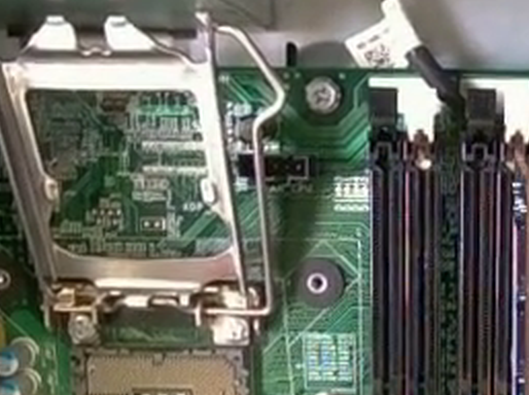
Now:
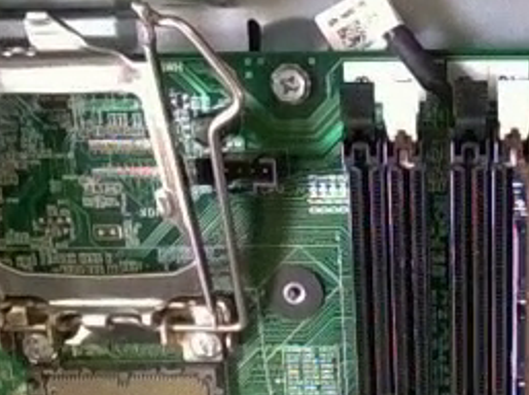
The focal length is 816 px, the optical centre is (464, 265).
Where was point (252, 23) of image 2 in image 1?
[290, 45]
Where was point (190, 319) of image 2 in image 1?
[222, 304]
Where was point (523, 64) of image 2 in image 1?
[527, 82]
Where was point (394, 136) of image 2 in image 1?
[413, 136]
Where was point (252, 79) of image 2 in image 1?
[289, 90]
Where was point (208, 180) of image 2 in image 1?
[249, 173]
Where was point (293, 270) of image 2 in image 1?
[317, 262]
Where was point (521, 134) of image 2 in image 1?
[524, 137]
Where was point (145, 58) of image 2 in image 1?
[204, 59]
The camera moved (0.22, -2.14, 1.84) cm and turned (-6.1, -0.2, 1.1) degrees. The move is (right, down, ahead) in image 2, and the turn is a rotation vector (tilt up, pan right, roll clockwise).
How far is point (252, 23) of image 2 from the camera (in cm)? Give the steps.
Match in image 1: (290, 45)
Lens distortion: small
Without the rotation = (290, 45) rotated by (6.1, 0.2, -1.1) degrees = (282, -48)
Shift in y = -48 − 23 = -71 px
Pixels from centre = -48 − 265 = -313 px
Depth = (focal length × move down − pixels from centre × move ahead) ÷ shift = (816 × (-2.14) − (-313) × 1.84) ÷ (-71) = (-1746.24 − (-575.92)) ÷ (-71) = -1170.32 ÷ (-71) = 16.5 cm
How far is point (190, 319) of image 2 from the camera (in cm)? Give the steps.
Match in image 1: (222, 304)
Lens distortion: small
Without the rotation = (222, 304) rotated by (6.1, 0.2, -1.1) degrees = (225, 222)
Shift in y = 222 − 319 = -97 px
Pixels from centre = 222 − 265 = -43 px
Depth = (focal length × move down − pixels from centre × move ahead) ÷ shift = (816 × (-2.14) − (-43) × 1.84) ÷ (-97) = (-1746.24 − (-79.12)) ÷ (-97) = -1667.12 ÷ (-97) = 17.2 cm
